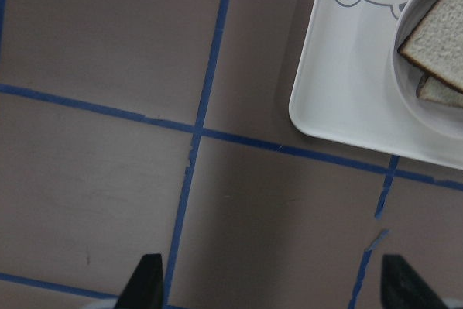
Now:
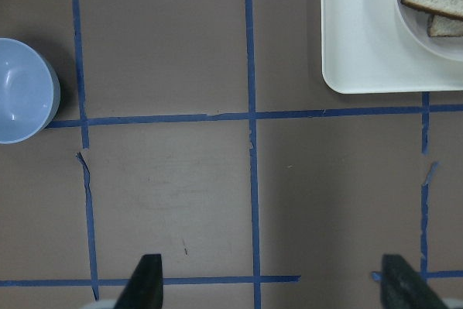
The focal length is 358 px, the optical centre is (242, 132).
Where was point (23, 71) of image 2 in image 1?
out of view
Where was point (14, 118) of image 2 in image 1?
out of view
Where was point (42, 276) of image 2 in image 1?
out of view
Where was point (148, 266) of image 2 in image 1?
on the gripper
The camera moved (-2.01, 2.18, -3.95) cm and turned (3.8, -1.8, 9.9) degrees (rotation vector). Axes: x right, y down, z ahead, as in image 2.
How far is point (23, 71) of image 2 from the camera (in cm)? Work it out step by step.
Match in image 1: out of view, so can't triangulate
Estimated depth ~ 51.2 cm
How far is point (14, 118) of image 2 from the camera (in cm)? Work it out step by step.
Match in image 1: out of view, so can't triangulate
Estimated depth ~ 51.7 cm
